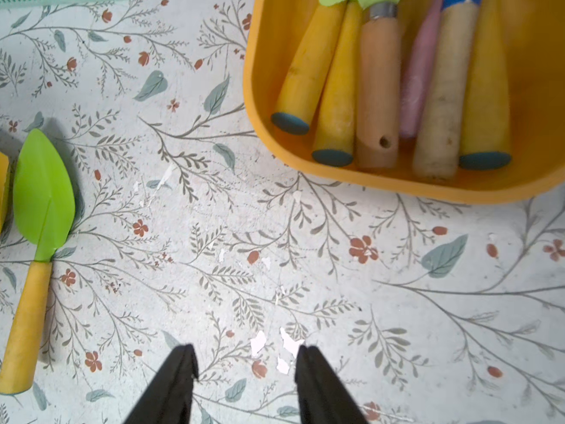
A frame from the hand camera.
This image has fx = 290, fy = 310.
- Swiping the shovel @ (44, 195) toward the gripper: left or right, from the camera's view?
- Right
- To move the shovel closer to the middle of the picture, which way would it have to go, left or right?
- Right
